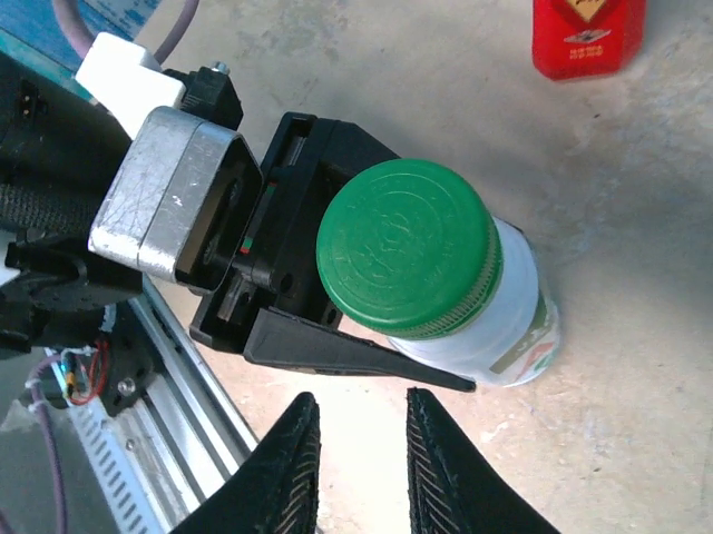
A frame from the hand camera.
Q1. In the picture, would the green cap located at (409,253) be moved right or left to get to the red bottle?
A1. right

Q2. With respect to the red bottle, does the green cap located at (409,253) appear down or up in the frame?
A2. down

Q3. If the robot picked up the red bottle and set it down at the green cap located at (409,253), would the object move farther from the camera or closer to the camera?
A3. closer

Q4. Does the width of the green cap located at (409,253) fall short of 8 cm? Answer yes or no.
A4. yes

